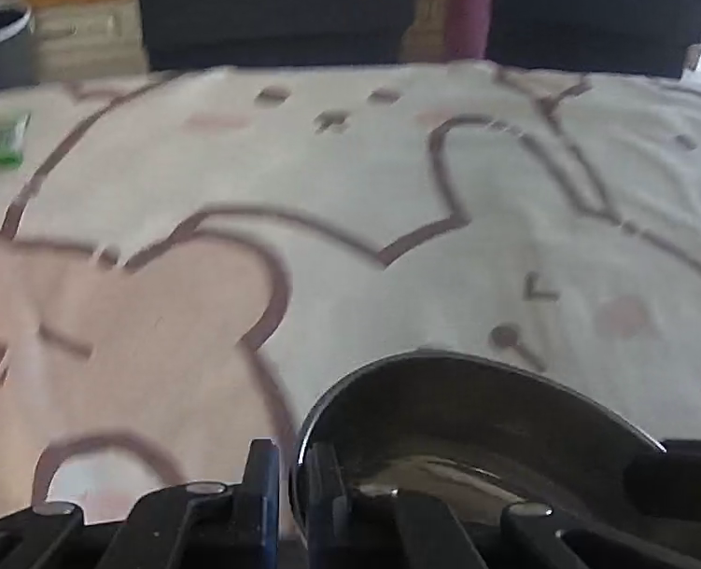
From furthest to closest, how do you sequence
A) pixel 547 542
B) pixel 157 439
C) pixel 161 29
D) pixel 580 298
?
1. pixel 161 29
2. pixel 580 298
3. pixel 157 439
4. pixel 547 542

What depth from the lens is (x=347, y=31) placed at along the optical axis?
944 millimetres

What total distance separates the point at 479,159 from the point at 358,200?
0.106 meters

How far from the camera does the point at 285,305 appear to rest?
0.388m

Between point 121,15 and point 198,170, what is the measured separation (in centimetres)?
165.0

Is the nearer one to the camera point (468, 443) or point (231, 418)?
point (468, 443)

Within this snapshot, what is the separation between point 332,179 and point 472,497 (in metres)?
0.316

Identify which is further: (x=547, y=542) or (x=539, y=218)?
(x=539, y=218)

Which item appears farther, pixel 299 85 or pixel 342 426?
pixel 299 85

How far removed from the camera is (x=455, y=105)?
1.787 ft

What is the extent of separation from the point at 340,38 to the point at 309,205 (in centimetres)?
58.4

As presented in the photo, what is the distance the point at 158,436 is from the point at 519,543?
26.9 centimetres

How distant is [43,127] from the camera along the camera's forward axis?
49.2cm

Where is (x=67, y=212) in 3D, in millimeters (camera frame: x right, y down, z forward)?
(-185, -48, 428)

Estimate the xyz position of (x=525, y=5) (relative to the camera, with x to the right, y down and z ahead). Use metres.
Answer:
(0.286, -0.446, 1.028)

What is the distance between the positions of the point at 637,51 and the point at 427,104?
2.420ft

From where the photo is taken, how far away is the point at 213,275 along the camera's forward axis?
0.399 meters

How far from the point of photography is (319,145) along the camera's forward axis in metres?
0.495

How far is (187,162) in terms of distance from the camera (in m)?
0.470

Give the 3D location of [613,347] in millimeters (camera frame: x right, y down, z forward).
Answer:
(154, 36, 384)

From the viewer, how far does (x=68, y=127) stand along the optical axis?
494 mm

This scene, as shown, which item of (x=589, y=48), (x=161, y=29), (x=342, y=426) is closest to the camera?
(x=342, y=426)

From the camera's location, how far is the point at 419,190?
0.468 meters
